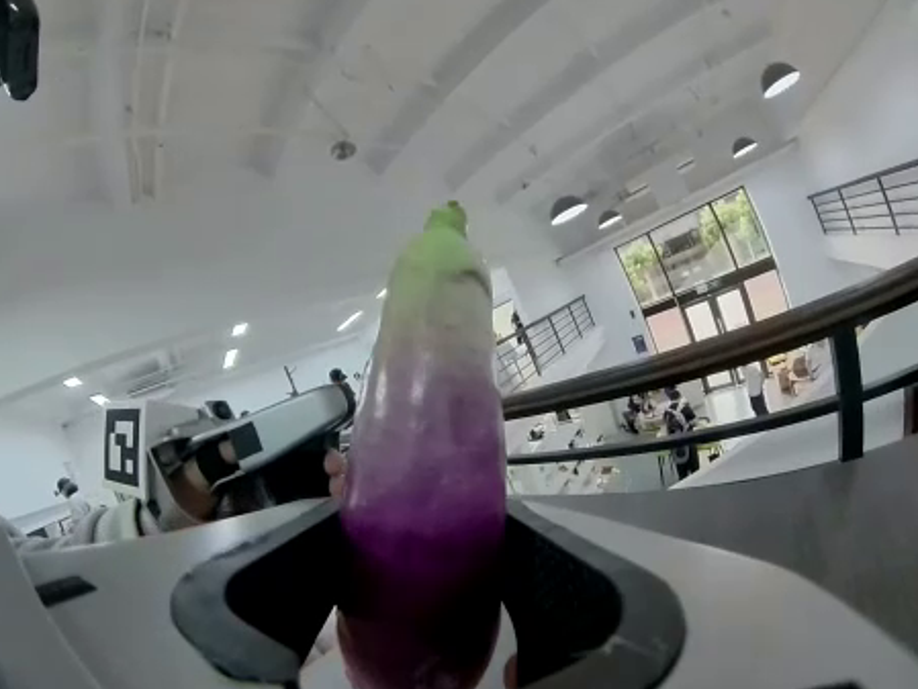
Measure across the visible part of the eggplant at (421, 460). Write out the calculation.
Physical size ≈ 4.7 cm
Endpoints: (348, 458), (503, 463)
Size in the image = √((503 - 348)² + (463 - 458)²) = 155 px
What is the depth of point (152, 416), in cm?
16.6
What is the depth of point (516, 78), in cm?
279.4
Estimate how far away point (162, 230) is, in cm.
197.5
